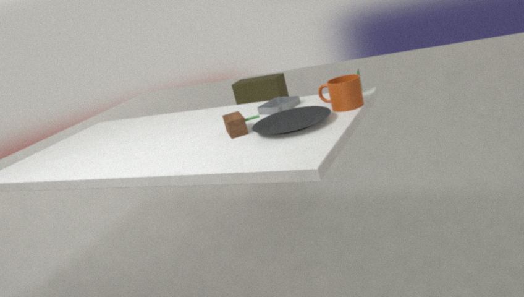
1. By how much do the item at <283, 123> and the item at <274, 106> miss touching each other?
1.4 inches
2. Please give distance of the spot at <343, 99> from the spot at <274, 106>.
11.3 inches
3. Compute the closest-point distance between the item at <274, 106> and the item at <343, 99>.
4.3 inches
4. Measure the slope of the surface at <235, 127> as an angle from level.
90°
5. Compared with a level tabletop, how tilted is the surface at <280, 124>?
1°
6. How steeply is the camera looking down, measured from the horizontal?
18°
